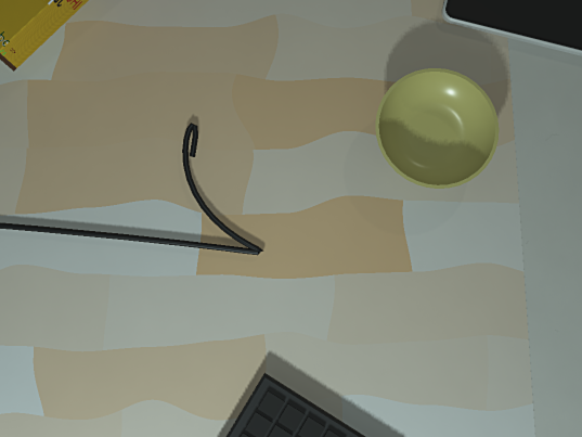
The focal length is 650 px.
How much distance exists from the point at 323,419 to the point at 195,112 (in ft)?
0.925

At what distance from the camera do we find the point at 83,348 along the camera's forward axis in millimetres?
549

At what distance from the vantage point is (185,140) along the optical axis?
56.7cm

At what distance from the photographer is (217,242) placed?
1.844 feet

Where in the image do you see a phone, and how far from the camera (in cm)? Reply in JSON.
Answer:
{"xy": [530, 2], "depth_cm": 58.7}

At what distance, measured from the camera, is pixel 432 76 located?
0.563m

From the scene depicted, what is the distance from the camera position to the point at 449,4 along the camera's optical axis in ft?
1.919

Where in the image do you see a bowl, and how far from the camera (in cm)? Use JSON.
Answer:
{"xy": [437, 128], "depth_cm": 57.5}

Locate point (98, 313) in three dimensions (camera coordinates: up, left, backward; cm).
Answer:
(-8.0, 16.3, -55.2)

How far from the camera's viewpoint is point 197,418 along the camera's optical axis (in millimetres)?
544

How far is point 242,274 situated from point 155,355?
98 mm

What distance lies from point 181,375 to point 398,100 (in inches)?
11.75

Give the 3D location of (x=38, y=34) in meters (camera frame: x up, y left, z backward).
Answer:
(0.160, 0.219, -0.563)

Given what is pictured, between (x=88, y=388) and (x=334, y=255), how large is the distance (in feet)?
0.765

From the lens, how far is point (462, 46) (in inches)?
23.19

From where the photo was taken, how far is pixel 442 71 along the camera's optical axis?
0.559m
